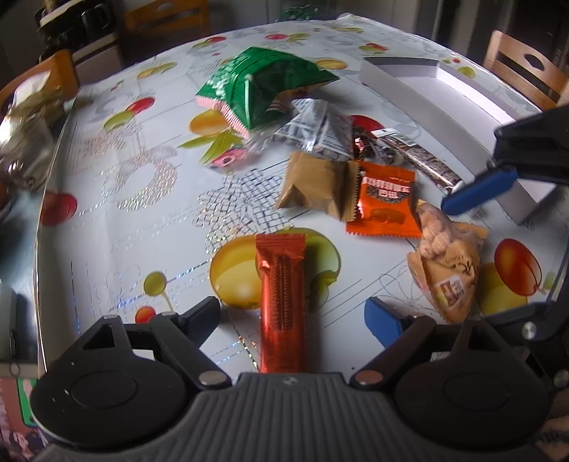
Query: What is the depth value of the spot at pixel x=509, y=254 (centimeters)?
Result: 17.4
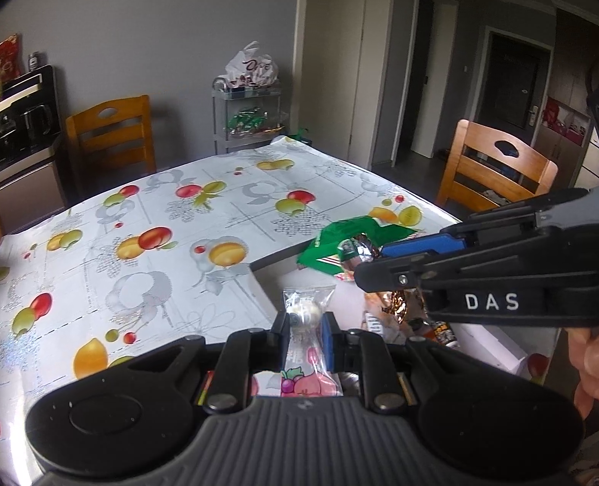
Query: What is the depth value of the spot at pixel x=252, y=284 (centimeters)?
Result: 31.9
